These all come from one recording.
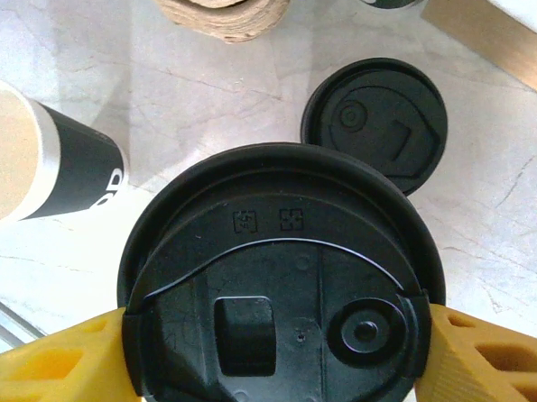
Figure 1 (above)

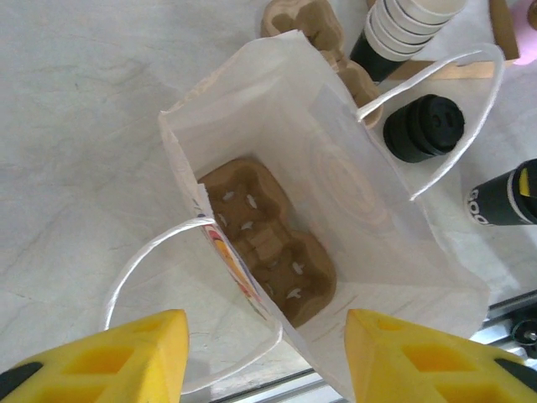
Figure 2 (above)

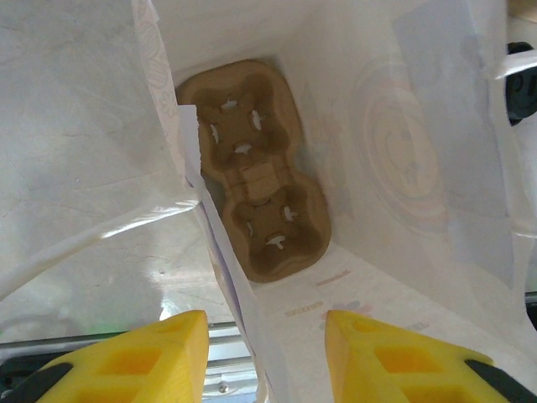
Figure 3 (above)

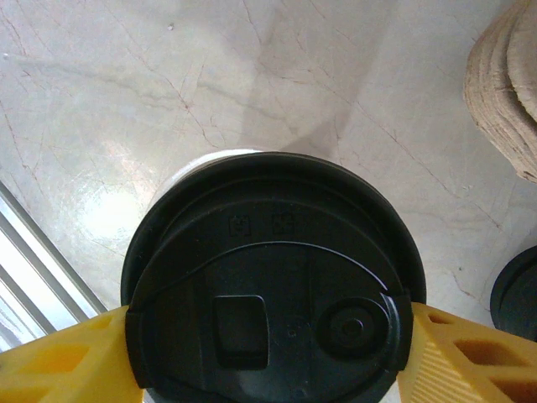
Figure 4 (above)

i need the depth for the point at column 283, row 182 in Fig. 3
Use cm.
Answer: Approx. 33.5 cm.
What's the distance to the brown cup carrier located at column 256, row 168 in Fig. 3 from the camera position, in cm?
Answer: Approx. 32.4 cm.
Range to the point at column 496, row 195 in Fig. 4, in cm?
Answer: Approx. 23.0 cm.
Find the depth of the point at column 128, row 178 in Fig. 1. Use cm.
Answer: Approx. 30.3 cm.
